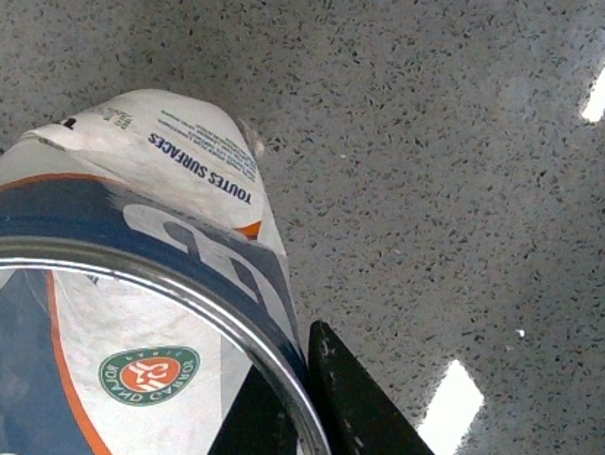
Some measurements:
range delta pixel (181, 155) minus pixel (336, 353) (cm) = 4.9
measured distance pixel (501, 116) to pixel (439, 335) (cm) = 10.8
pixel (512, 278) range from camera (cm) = 28.8
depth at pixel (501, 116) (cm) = 26.6
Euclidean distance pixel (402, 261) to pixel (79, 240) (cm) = 22.9
